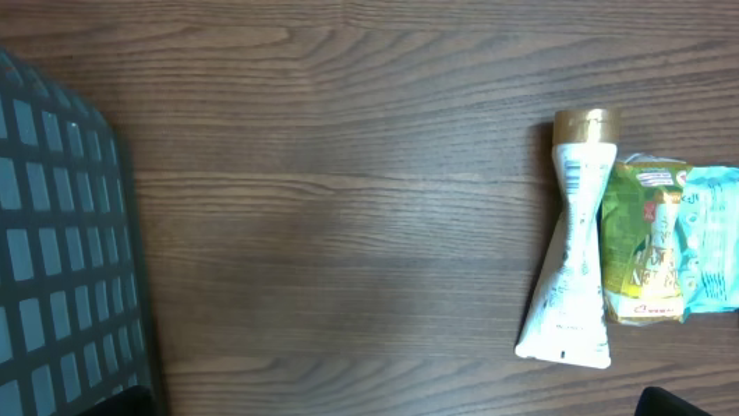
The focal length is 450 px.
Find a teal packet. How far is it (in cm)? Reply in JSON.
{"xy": [724, 207], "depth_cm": 37.1}
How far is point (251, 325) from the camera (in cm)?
40.5
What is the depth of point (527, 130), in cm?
39.3
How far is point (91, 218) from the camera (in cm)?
30.1
